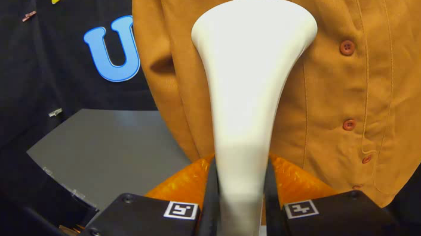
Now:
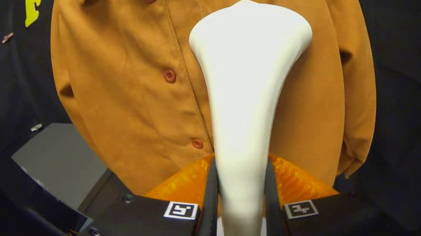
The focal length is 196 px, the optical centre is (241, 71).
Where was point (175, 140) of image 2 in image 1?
[330, 123]
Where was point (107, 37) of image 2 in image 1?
out of view
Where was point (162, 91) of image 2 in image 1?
[335, 65]
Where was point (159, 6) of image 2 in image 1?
out of view
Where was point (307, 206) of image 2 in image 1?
on the gripper
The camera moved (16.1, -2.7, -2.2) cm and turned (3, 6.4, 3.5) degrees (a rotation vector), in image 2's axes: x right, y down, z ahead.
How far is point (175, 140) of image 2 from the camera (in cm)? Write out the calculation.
Match in image 1: (330, 123)
Lens distortion: too large to triangulate
Depth ≈ 22.0 cm
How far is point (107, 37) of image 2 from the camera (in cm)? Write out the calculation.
Match in image 1: out of view, so can't triangulate
Depth ≈ 19.6 cm
